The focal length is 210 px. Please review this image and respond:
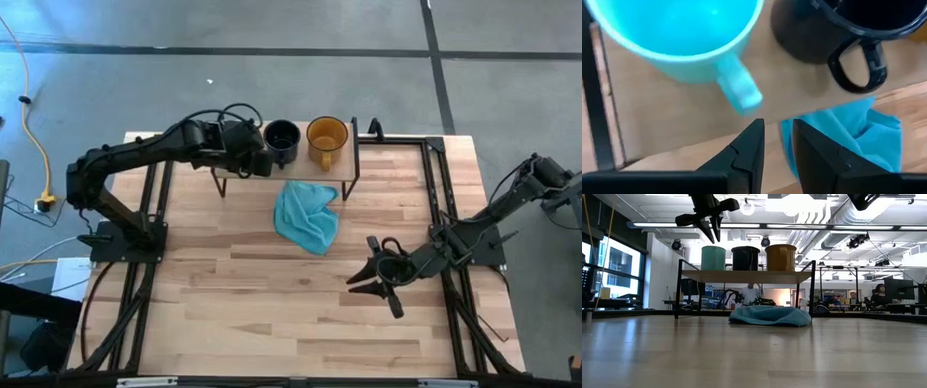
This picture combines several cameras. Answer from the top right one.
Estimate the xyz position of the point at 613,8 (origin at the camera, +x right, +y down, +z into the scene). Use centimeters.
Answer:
(-7.7, -4.8, 11.8)

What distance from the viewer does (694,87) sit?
0.19m

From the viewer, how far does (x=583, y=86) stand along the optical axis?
0.483ft

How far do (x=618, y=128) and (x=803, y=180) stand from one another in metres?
0.16

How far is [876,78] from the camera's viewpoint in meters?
0.15

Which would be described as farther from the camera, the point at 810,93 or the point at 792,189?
the point at 792,189

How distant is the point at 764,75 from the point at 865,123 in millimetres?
232

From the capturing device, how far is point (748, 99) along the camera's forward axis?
0.385 ft

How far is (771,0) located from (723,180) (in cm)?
20.7

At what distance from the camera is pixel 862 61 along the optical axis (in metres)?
0.21

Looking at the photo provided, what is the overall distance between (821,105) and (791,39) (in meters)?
0.07

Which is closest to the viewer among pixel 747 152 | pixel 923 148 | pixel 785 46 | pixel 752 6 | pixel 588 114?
pixel 747 152

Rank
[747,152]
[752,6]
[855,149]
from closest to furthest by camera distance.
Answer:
[747,152], [752,6], [855,149]

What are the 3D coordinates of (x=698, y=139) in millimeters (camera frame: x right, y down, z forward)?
(-48, 36, 184)

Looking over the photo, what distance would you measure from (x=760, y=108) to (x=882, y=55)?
106 millimetres

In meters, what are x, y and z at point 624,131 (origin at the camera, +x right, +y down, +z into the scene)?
(-0.107, 0.029, 0.178)

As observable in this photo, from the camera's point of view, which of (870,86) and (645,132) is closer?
(870,86)

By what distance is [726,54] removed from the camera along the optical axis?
0.11 m

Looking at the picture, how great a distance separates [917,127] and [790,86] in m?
0.32

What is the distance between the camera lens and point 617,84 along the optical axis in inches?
7.17

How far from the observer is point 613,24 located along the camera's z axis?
0.11 m

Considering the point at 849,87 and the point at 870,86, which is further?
the point at 849,87

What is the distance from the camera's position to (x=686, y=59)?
98 mm
